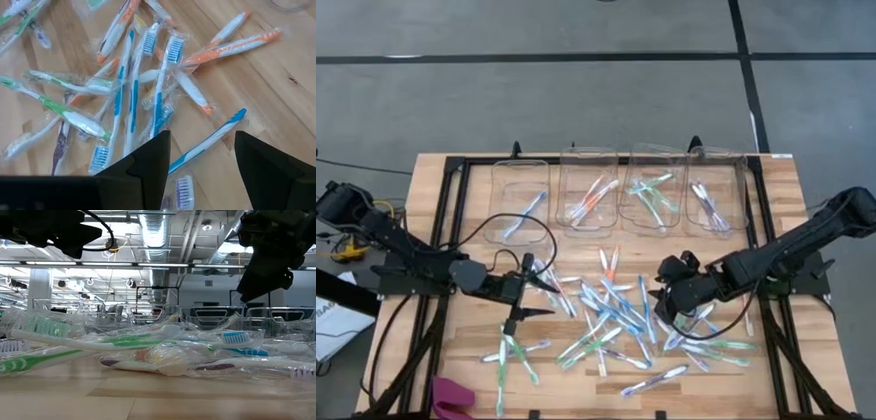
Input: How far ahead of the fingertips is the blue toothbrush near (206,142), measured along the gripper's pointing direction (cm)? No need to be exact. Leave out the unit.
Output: 7
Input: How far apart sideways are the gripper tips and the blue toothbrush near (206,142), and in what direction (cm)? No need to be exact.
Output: right 1
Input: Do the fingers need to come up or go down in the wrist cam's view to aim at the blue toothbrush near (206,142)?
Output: down
